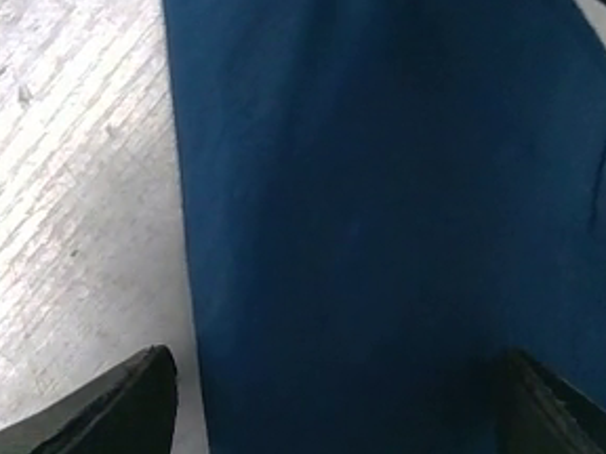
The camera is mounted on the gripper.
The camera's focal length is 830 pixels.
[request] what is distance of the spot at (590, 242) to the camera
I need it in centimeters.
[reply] The depth at the spot at (590, 242) is 14.9 centimetres.
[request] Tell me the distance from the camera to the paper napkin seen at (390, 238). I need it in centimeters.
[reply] The paper napkin seen at (390, 238) lies at roughly 14.7 centimetres from the camera.
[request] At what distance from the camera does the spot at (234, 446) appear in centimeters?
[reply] The z-distance from the camera to the spot at (234, 446) is 15.2 centimetres.
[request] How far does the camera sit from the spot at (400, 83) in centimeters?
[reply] The depth at the spot at (400, 83) is 14.2 centimetres.
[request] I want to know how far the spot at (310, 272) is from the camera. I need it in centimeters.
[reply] From the look of it, the spot at (310, 272) is 14.7 centimetres from the camera.
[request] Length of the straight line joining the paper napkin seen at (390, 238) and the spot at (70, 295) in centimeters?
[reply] As the crow flies, the paper napkin seen at (390, 238) to the spot at (70, 295) is 5.8 centimetres.
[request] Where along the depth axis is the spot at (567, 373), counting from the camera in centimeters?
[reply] The spot at (567, 373) sits 15.4 centimetres from the camera.
